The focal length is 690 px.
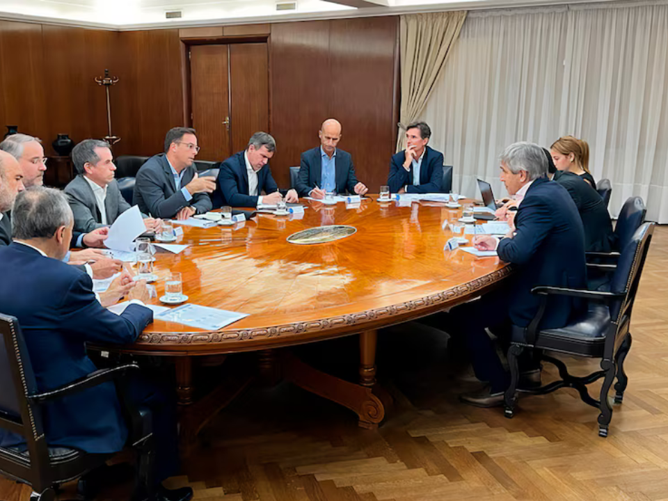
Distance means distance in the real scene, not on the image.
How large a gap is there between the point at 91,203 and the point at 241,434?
173 centimetres

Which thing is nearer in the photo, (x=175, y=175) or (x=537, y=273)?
(x=537, y=273)

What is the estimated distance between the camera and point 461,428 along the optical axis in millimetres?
3369

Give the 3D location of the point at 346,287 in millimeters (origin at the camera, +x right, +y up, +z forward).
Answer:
(55, -158, 2987)

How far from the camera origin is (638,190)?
880 cm

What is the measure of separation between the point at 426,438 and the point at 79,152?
8.35ft

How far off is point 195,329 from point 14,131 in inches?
347

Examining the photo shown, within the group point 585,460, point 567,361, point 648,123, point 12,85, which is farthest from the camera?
point 12,85

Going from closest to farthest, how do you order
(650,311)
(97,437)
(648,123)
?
(97,437)
(650,311)
(648,123)

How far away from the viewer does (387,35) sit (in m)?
9.61

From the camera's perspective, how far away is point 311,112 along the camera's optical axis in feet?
33.9

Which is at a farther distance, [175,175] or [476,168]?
[476,168]

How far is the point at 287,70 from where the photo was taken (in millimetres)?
10316

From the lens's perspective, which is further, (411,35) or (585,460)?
(411,35)

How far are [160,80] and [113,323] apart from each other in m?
9.66

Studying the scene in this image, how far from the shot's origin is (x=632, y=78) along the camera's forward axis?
28.1 ft

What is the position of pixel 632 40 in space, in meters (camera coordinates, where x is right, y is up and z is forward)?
(3.61, 2.55, 8.51)

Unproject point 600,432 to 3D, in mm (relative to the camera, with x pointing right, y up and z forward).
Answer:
(1254, -856, 3301)

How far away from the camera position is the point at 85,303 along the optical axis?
215cm

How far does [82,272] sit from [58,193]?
0.98 feet

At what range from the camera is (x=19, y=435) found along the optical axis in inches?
84.0

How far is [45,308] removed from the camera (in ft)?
6.85

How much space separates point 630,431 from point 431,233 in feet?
5.08
